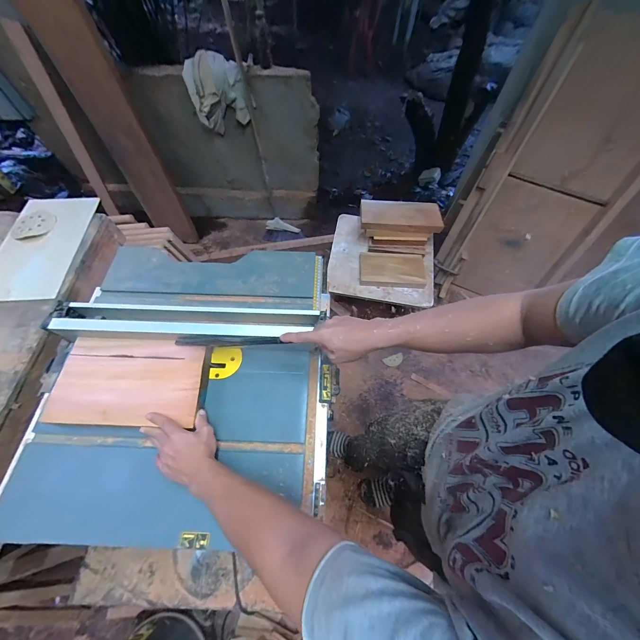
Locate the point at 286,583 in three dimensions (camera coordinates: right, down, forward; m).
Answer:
(-0.032, 0.252, 0.267)

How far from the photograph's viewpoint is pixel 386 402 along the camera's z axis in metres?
1.514

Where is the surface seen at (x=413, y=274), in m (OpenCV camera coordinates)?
(0.447, -0.215, 1.326)

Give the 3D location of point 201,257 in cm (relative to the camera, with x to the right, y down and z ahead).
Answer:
(-78.4, -41.1, 184.4)

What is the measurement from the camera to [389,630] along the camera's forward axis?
20.0 centimetres

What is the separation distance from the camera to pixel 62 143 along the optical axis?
1765mm

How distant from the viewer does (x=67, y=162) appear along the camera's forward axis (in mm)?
1848

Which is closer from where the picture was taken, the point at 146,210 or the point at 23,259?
the point at 23,259

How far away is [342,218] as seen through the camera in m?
1.527

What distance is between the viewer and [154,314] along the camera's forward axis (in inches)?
26.01

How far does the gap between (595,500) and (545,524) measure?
0.040 m

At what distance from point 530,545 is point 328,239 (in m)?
1.853

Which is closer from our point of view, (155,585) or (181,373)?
(181,373)

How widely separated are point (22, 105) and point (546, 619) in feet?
9.319

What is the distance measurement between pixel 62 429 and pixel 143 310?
28.4 centimetres

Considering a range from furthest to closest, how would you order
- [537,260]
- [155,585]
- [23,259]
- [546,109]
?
[537,260] → [546,109] → [23,259] → [155,585]

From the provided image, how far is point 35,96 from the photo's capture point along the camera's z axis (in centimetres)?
154.8

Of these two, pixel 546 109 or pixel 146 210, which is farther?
pixel 146 210

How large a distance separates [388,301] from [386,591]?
115.4 centimetres

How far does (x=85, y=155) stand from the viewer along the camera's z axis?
175.0 centimetres

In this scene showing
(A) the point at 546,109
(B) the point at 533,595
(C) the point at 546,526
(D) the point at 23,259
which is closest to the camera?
(B) the point at 533,595

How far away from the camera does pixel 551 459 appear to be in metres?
0.233

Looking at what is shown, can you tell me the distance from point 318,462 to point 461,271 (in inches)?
62.66
